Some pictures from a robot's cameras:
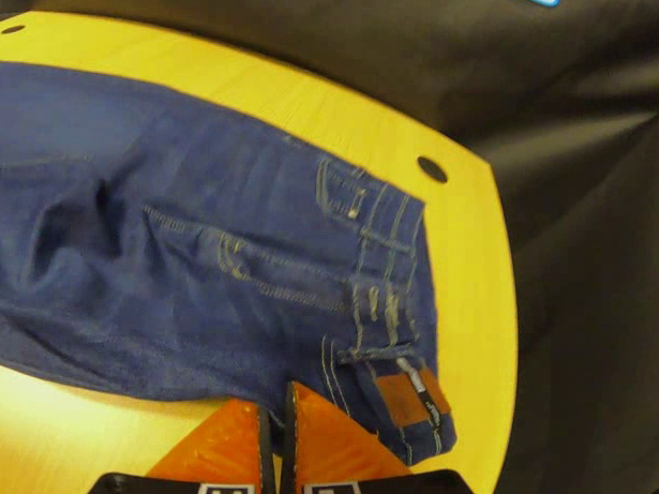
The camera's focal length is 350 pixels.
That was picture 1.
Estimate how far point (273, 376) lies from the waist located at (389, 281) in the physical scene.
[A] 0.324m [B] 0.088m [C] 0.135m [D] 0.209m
C

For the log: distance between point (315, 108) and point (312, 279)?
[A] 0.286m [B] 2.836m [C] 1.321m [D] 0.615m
A

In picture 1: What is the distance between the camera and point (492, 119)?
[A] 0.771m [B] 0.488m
B

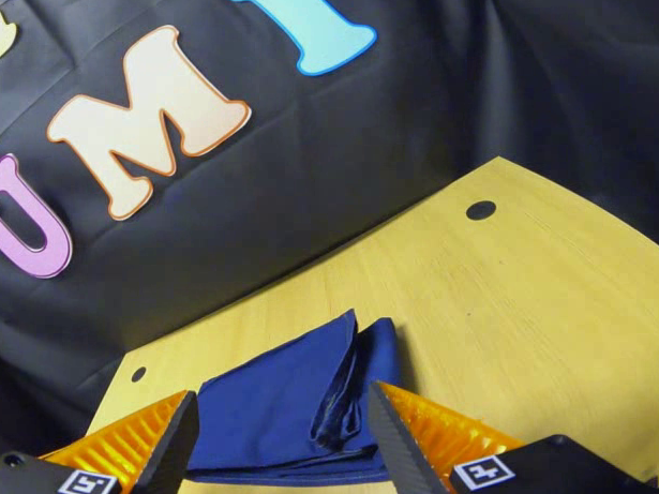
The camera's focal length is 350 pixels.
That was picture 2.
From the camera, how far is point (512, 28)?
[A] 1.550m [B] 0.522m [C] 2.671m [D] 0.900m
B

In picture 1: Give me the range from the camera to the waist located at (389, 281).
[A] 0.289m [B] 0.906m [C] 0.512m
A

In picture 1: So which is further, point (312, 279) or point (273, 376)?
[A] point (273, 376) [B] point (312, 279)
B

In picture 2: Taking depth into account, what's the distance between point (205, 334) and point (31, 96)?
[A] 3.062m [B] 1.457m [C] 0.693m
C

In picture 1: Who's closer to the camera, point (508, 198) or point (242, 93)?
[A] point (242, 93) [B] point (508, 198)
A

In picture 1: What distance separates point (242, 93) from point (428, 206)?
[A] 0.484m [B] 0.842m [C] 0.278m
C

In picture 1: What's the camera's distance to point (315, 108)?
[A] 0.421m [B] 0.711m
A

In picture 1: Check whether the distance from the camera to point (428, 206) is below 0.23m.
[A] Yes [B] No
B

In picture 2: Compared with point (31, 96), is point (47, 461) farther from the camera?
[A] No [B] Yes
A

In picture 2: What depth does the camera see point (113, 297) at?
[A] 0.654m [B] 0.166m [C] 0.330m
A

